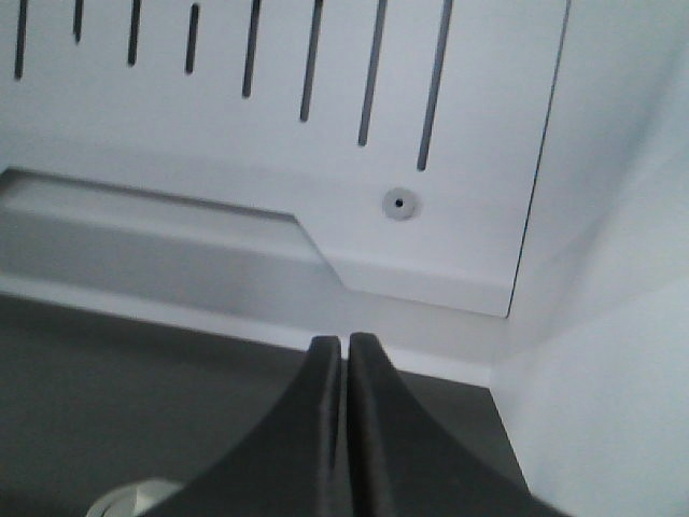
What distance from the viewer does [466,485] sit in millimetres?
63

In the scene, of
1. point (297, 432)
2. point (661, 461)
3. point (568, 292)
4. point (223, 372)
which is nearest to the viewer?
point (297, 432)

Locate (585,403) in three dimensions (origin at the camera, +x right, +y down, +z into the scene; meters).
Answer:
(0.233, 0.157, 0.518)

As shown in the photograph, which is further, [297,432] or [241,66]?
[241,66]

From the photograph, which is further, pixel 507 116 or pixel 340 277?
pixel 340 277

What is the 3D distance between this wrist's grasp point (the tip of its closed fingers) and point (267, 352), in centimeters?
79.6

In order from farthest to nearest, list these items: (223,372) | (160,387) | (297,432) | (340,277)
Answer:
(340,277)
(223,372)
(160,387)
(297,432)

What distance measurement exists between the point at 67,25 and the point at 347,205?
0.548 m

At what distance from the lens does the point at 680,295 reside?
0.402 m

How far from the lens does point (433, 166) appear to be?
2.702ft

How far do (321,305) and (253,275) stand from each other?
127 mm

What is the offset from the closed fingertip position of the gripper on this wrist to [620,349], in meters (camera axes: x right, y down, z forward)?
(0.243, 0.065, 0.351)

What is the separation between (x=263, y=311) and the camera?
916 millimetres

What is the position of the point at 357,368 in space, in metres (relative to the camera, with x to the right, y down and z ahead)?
(0.003, 0.024, 0.099)

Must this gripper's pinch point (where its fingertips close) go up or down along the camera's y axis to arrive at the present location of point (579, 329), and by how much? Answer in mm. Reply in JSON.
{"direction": "down", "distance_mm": 62}

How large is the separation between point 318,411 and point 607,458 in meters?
0.465

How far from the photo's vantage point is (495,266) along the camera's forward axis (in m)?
0.831

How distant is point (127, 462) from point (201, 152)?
49.7 centimetres

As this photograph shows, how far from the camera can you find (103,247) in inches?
36.93

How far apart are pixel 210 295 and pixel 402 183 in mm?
385

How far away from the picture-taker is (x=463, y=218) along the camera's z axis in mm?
828

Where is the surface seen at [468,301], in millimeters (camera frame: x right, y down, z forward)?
(198, 95, 845)

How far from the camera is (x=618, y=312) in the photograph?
19.27 inches

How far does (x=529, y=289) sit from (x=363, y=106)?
0.372 meters

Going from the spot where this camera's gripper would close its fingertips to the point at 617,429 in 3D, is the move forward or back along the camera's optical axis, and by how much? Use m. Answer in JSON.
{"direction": "forward", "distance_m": 0.329}

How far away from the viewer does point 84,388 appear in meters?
0.680

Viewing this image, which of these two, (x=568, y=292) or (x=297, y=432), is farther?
(x=568, y=292)
